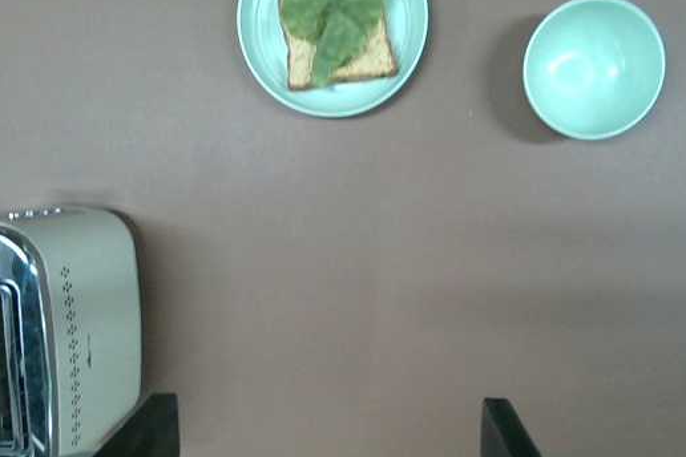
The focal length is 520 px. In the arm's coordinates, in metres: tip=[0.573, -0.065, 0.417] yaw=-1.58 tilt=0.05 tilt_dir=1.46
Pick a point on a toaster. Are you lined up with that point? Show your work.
Toaster: at (37, 295)
Going straight down, the gripper lands at: (373, 255)
Offset right in the picture ≈ -0.270 m
Offset up in the picture ≈ -0.006 m
Picture right, in the arm's axes = (cos(yaw), sin(yaw)) = (cos(-1.58), sin(-1.58)) = (-0.009, -1.000)
Picture up, in the arm's axes = (-sin(yaw), cos(yaw)) = (1.000, -0.009)
Move = offset right * picture right + offset up * picture up = -0.270 * (-0.009, -1.000) + (-0.006) * (1.000, -0.009) = (-0.004, 0.270) m
Target = tip + move = (0.573, -0.065) + (-0.004, 0.270) = (0.569, 0.205) m
Length of the move = sqrt((-0.004)^2 + 0.270^2) = 0.270 m
Lined up (within 0.02 m)? 0.270 >= 0.02, so no
